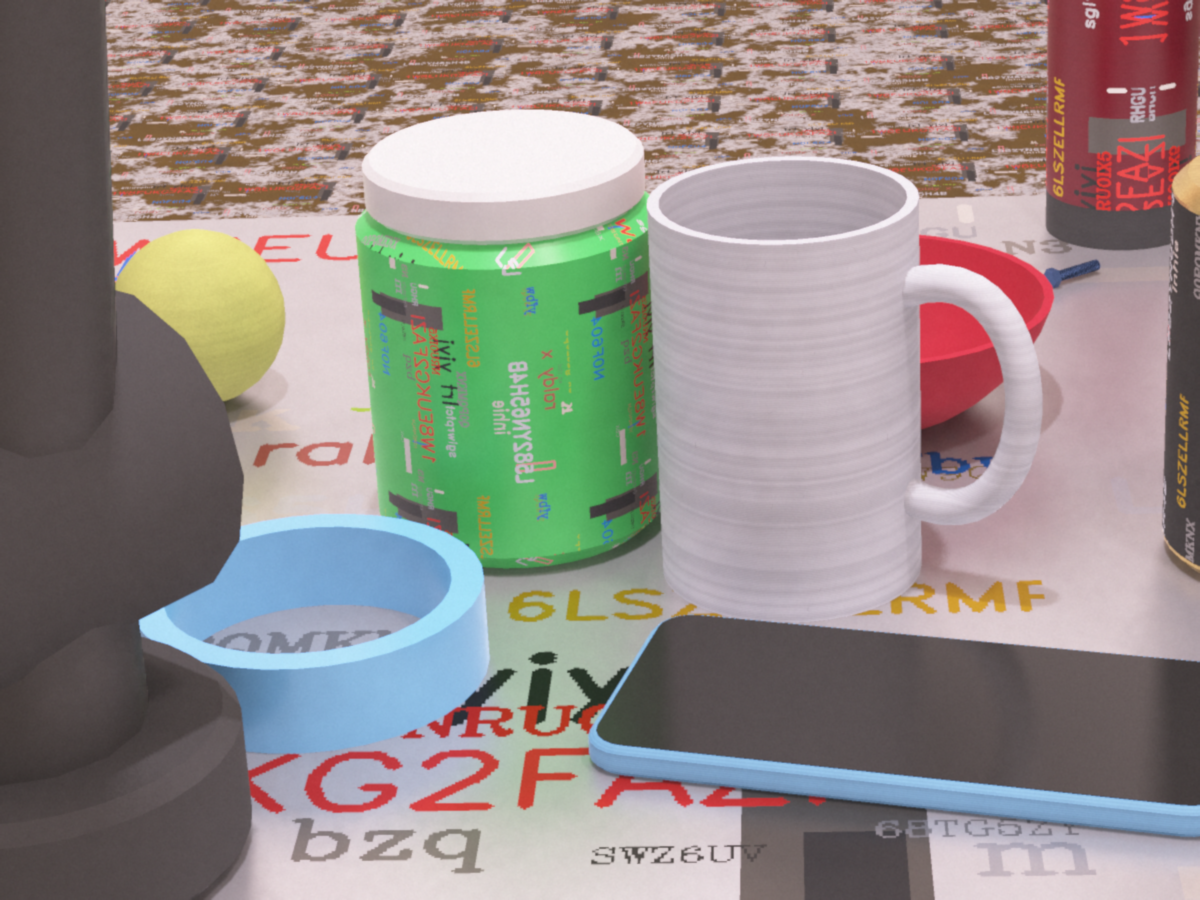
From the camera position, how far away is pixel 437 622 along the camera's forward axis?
76.8 centimetres

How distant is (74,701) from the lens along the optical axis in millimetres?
678

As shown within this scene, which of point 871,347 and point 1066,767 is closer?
point 1066,767

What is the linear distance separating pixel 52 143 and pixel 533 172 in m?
0.221

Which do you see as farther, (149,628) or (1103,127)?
(1103,127)

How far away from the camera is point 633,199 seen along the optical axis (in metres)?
0.829

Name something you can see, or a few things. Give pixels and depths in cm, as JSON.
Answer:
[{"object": "mug", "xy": [808, 387], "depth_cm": 78.4}]

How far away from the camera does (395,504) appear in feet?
2.814

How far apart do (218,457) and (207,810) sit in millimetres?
81

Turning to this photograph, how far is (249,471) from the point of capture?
0.924 metres

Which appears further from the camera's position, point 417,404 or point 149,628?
point 417,404

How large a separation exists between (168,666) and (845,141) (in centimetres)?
326.5

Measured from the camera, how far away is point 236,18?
465.6 centimetres

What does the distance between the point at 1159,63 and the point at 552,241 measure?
31.7 centimetres

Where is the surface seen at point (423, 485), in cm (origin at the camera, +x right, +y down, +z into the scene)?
(-5.0, 1.0, 84.4)

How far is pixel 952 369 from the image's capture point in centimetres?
88.6

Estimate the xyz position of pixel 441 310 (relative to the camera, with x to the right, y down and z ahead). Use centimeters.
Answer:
(-4.3, -3.8, 81.7)

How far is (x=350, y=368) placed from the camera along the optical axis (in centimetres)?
99.9
